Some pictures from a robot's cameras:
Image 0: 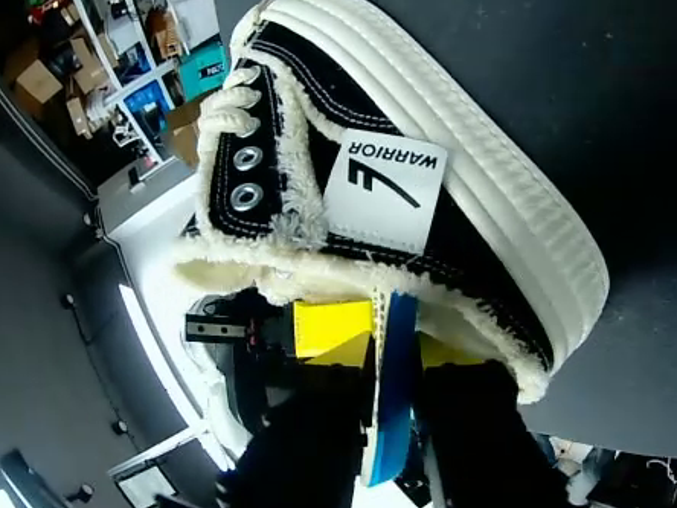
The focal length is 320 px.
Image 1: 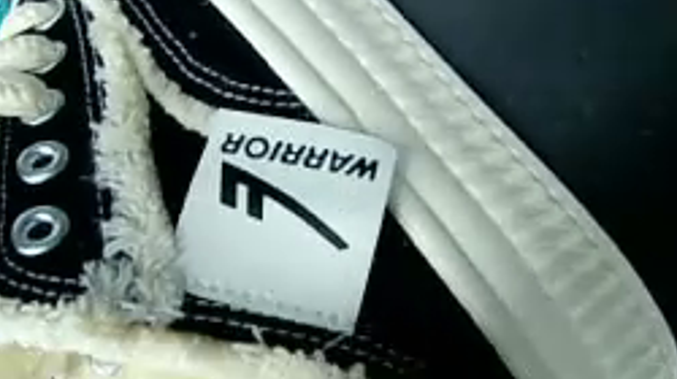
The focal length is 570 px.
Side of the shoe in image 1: right.
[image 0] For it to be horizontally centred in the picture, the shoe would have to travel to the left.
